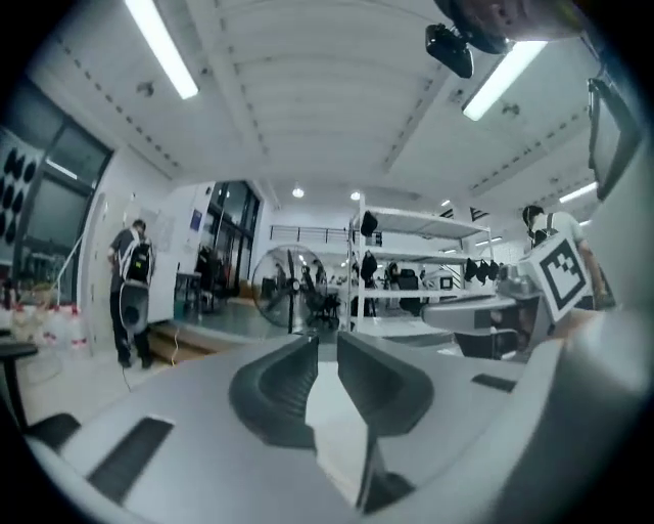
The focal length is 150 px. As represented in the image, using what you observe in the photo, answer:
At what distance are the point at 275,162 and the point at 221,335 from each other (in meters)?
2.682

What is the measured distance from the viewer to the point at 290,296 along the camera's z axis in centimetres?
148.1

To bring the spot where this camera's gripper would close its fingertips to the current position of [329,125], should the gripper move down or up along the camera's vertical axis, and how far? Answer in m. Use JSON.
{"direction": "up", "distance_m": 1.659}

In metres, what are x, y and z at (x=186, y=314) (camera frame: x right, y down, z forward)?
(-2.619, 1.055, 2.209)

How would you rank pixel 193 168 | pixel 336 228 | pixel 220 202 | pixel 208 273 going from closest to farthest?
pixel 193 168 → pixel 208 273 → pixel 220 202 → pixel 336 228

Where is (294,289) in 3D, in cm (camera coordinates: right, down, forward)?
(-28.5, 27.7, 136.7)

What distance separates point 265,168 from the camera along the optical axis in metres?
2.111

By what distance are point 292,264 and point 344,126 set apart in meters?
1.736

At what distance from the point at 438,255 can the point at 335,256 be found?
6.123 metres

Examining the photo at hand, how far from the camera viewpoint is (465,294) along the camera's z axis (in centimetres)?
140.7

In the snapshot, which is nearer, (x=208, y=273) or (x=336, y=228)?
(x=208, y=273)

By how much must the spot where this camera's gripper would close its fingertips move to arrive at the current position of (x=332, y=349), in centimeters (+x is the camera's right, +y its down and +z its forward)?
(7.6, 113.4, 172.9)

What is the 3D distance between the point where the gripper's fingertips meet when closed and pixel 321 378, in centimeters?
54.6

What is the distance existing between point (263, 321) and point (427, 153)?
12.738ft

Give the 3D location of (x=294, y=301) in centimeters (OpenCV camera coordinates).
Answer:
(-31.2, 42.6, 148.6)

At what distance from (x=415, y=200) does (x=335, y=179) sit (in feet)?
19.201

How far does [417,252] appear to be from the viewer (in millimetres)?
1465

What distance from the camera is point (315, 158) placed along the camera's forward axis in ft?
6.892

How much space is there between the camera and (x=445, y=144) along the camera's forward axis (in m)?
1.474

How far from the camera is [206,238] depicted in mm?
3610

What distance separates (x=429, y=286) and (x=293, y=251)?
5.397 feet

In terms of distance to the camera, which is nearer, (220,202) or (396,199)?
(220,202)

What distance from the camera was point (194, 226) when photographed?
2785 mm

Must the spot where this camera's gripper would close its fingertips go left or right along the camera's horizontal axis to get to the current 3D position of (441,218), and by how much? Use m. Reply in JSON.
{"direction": "right", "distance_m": 1.357}

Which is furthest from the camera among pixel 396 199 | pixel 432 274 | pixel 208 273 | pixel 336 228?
pixel 336 228

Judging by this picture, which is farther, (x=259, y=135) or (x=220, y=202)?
(x=220, y=202)

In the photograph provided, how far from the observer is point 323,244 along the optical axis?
7738 mm
